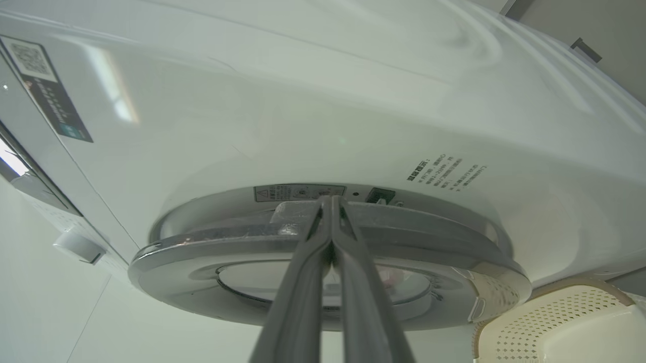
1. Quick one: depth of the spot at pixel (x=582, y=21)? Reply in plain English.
Looking through the camera, the spot at pixel (x=582, y=21) is about 47.7 centimeters away.
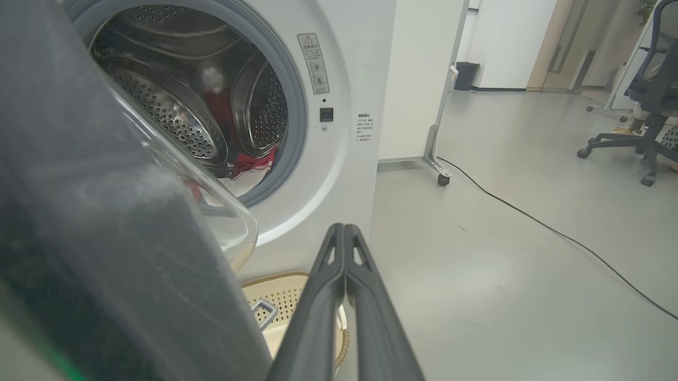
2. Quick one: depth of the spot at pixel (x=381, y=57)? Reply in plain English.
Looking through the camera, the spot at pixel (x=381, y=57) is about 29.9 centimeters away.
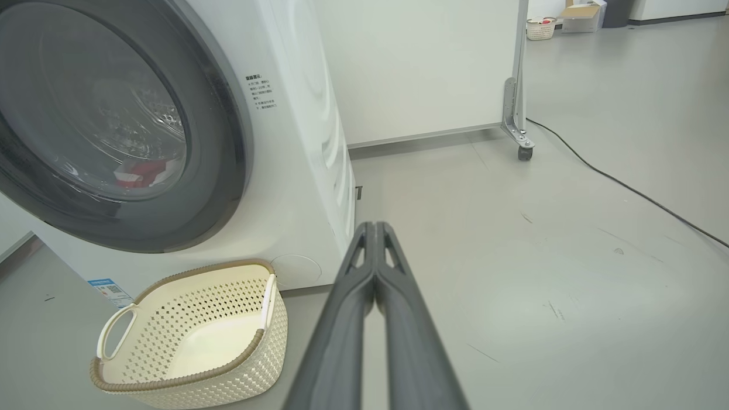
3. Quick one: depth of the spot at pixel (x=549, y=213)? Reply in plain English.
Looking through the camera, the spot at pixel (x=549, y=213) is about 63.6 centimeters away.
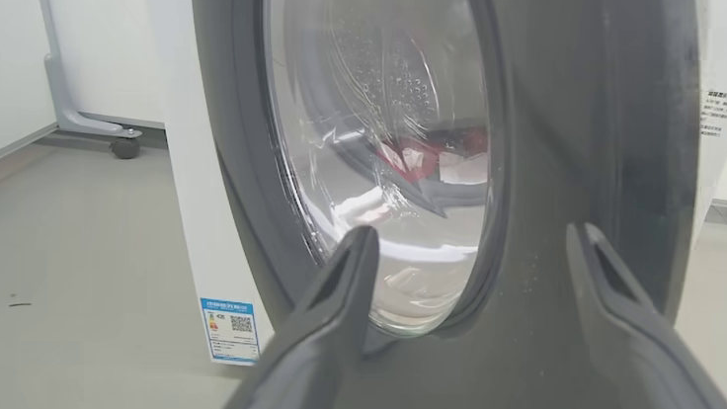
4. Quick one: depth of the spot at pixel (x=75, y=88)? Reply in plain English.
Looking through the camera, the spot at pixel (x=75, y=88) is about 90.4 centimeters away.
